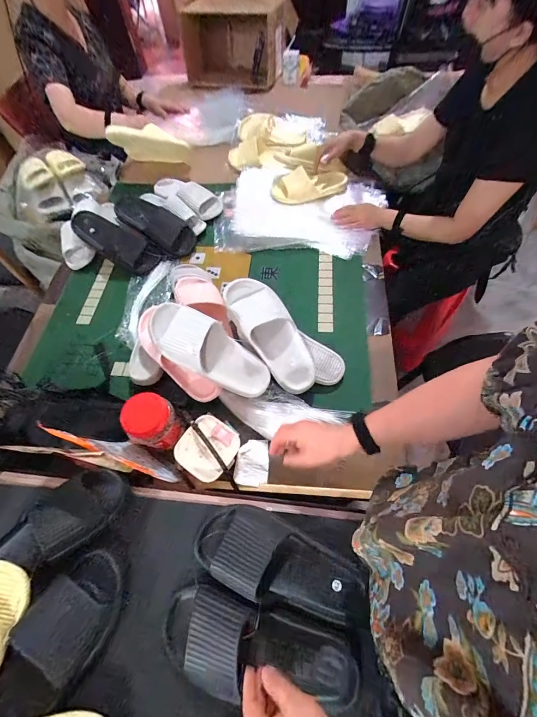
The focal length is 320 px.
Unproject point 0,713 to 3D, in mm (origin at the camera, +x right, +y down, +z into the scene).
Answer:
(-346, 460, 406)

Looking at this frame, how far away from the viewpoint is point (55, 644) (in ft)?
1.389

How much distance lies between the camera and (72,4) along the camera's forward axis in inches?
43.36

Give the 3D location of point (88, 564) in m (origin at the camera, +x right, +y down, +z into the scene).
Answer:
(-0.277, 0.317, 0.484)

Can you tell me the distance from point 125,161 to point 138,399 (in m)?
1.105

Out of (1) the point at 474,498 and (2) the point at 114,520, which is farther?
(2) the point at 114,520

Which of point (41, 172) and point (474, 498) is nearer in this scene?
point (474, 498)

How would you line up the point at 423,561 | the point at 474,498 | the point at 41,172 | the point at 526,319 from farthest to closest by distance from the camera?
the point at 526,319, the point at 41,172, the point at 423,561, the point at 474,498

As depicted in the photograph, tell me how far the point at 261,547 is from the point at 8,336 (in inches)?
52.22

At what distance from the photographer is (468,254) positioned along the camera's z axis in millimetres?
1091

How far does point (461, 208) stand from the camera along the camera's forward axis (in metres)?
0.844

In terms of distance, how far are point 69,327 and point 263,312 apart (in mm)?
565

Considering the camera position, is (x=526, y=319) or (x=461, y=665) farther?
(x=526, y=319)

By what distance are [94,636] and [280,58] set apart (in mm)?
1826

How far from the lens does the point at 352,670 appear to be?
0.405 meters

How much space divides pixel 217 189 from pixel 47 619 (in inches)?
45.42

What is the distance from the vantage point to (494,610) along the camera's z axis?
197mm

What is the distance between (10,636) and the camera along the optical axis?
0.417 meters

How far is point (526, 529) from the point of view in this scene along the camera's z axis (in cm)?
17.5

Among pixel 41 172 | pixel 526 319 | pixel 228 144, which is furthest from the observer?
pixel 526 319

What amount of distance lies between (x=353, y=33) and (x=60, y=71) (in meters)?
1.841

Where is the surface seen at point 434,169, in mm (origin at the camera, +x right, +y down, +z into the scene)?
(592, -675, 1132)

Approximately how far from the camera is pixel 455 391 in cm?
41.3
